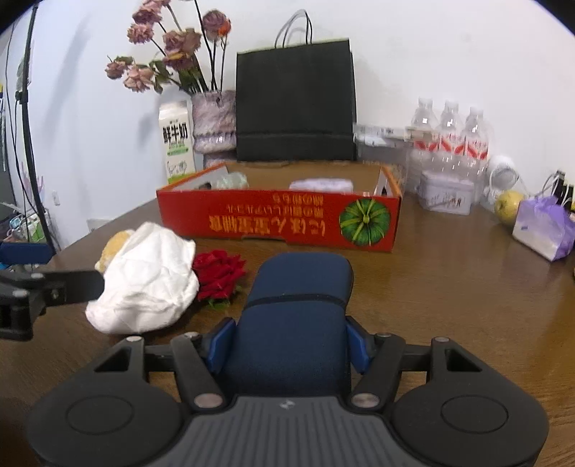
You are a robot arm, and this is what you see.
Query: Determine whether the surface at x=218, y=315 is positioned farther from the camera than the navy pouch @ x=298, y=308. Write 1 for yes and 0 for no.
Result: 1
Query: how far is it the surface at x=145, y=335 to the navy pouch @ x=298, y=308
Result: My estimate is 14.7 centimetres.
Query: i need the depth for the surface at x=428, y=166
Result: 49.2 centimetres.
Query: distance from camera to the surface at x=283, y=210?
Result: Looks like 31.3 centimetres.
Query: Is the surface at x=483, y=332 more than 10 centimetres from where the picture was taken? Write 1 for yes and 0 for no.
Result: 1
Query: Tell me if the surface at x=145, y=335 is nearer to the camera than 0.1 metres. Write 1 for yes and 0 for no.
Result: 0
